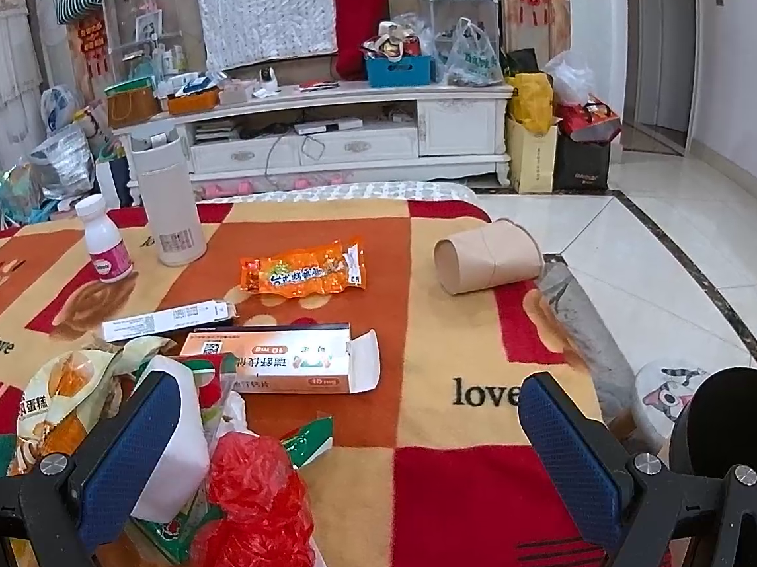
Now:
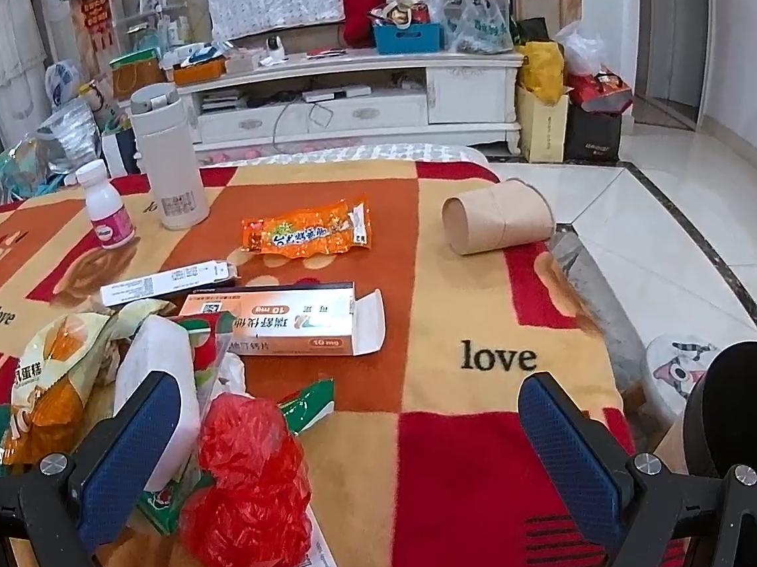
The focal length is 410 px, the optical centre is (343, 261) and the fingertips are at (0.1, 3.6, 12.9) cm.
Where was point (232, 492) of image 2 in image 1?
[242, 525]
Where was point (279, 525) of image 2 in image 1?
[286, 555]
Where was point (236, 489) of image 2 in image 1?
[245, 522]
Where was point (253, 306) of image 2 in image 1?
[253, 346]
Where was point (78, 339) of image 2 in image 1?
[84, 376]
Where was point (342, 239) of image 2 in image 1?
[337, 280]
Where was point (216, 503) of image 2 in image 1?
[227, 535]
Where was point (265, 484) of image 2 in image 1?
[273, 517]
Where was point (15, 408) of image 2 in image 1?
[21, 440]
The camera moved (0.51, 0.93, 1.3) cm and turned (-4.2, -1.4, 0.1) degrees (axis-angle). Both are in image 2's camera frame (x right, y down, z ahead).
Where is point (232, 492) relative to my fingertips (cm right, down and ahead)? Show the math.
Same point in image 1: (242, 525)
Lens distortion: too large to triangulate
Depth ≈ 14.0 cm
Right of the camera ≈ -4.4 cm
Down from the camera ≈ 9.2 cm
From the fingertips = (right, down, depth) - fingertips = (-4.4, 9.2, 14.0) - (0.1, 3.6, 12.9) = (-4.5, 5.6, 1.1) cm
Would closing now pinch that exact spot? no
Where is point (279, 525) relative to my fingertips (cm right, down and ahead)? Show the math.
Same point in image 1: (286, 555)
Lens distortion: large, but it has little effect on this depth
With the camera's turn undone = (286, 555) rotated by (4.2, 1.4, -0.1) degrees = (299, 511)
Parallax in x = 299 - 279 = 20 px
Pixels from centre = 299 - 343 = -44 px
Depth = (focal length × move right - pixels from centre × move ahead) / parallax = (410 × 0.51 - (-44) × 1.3) / 20 = (209.1 - (-57.2)) / 20 = 266.3 / 20 = 13.3 cm
Right of the camera ≈ -2.4 cm
Down from the camera ≈ 10.2 cm
From the fingertips = (right, down, depth) - fingertips = (-2.4, 10.2, 13.3) - (0.1, 3.6, 12.9) = (-2.5, 6.6, 0.4) cm
Would closing now pinch that exact spot? no
